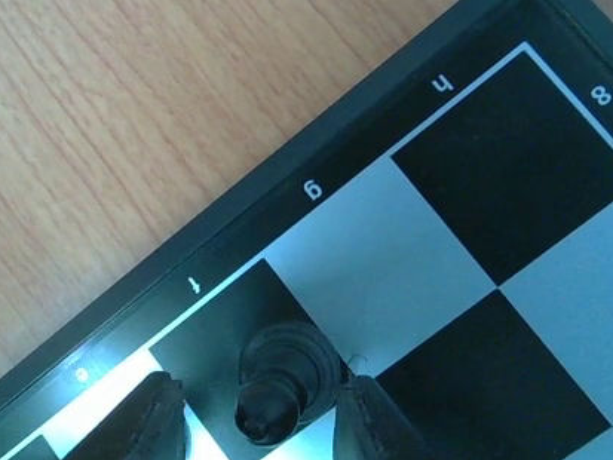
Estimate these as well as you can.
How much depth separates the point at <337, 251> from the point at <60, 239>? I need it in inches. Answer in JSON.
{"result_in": 1.0}
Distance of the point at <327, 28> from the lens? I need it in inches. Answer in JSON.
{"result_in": 5.1}
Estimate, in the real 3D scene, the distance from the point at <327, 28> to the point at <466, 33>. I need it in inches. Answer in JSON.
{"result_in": 1.3}
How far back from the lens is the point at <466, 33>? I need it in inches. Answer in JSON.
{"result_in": 4.4}
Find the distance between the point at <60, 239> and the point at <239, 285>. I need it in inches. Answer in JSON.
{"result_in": 2.1}
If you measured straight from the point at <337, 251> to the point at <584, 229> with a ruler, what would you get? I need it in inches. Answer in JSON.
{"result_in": 1.8}
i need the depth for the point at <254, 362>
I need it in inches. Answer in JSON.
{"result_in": 4.2}
